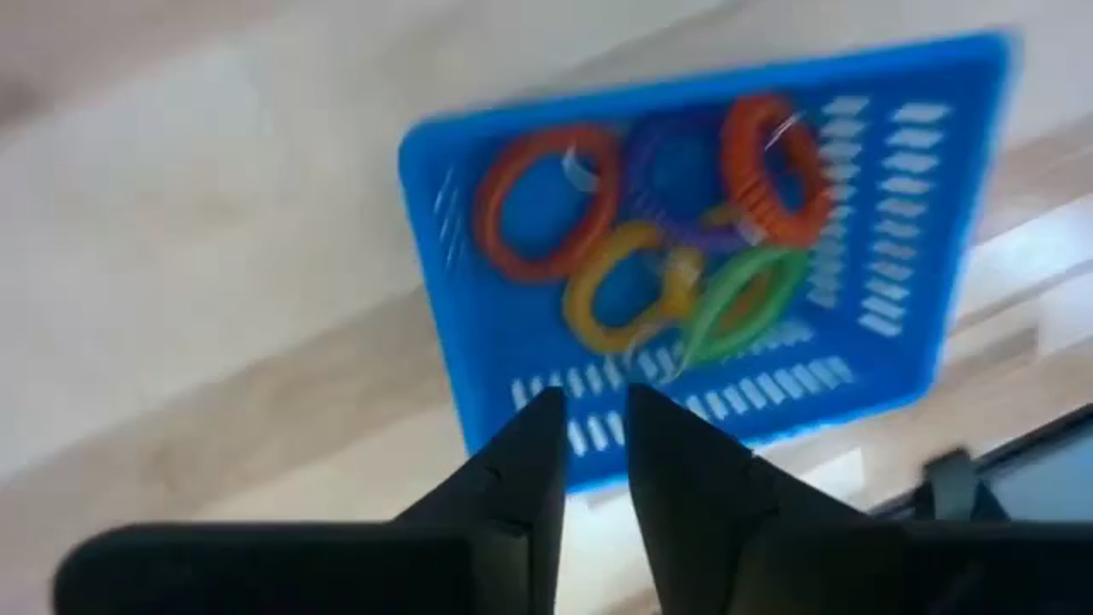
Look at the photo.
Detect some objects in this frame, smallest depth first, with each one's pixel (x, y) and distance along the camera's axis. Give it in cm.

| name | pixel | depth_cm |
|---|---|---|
| blue plastic basket | [905, 134] | 15.7 |
| red ring | [748, 125] | 16.0 |
| red ring | [596, 142] | 17.4 |
| purple ring | [648, 139] | 17.7 |
| yellow ring | [629, 238] | 18.7 |
| green ring | [701, 345] | 19.6 |

